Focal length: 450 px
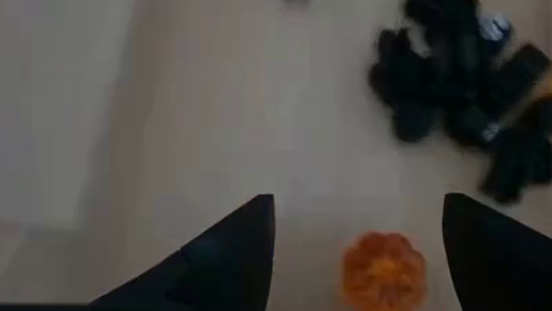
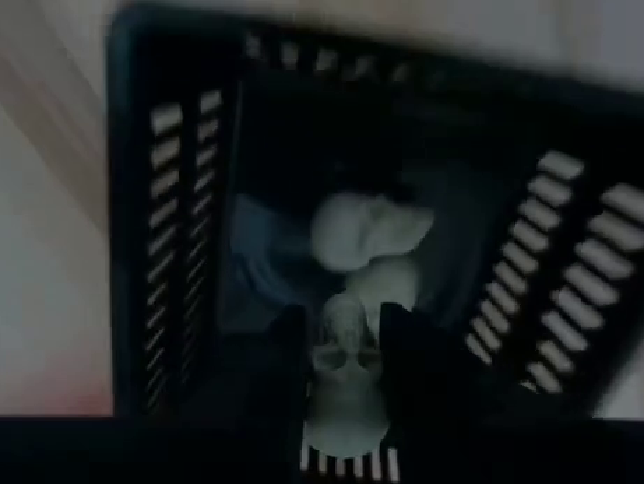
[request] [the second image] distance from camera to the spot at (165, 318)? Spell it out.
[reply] one hundred five millimetres
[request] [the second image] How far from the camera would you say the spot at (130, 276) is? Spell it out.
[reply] eighty-seven millimetres
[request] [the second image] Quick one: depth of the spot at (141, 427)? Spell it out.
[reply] thirty-five millimetres
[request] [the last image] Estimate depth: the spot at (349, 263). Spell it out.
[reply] one hundred twenty-nine millimetres
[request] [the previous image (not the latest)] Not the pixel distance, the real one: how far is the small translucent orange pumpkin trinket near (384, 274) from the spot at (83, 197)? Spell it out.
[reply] eighty-eight millimetres
